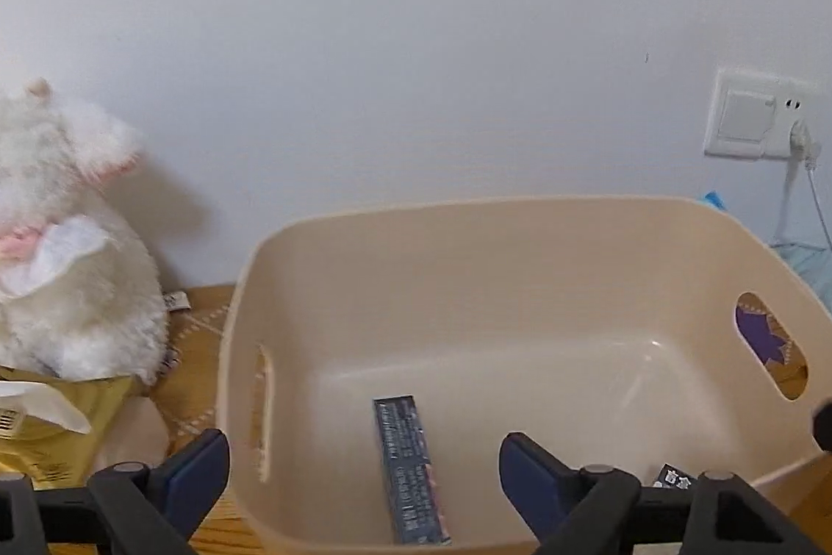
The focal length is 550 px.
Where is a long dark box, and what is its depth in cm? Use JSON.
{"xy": [414, 470], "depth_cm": 28.2}
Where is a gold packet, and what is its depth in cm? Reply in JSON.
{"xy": [20, 439], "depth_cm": 24.1}
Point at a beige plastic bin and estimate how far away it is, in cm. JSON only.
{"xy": [513, 241], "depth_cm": 32.2}
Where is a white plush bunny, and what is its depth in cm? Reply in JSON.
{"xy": [42, 241], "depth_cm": 28.9}
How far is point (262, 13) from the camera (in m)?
0.334
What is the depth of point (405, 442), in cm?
29.7
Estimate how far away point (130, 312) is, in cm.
35.4
